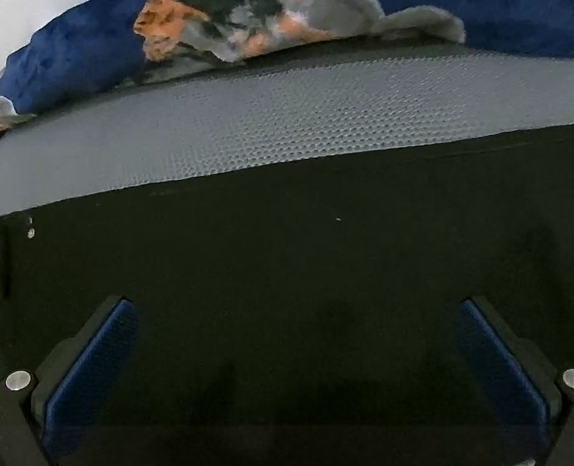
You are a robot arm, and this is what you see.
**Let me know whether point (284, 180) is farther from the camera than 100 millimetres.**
Yep.

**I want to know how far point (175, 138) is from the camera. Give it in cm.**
About 30.5 centimetres.

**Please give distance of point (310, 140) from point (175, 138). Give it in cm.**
About 12.1 centimetres.

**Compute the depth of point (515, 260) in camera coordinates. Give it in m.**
About 0.174 metres.

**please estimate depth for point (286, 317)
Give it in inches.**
About 7.9 inches.

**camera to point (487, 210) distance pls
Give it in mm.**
About 192 millimetres.

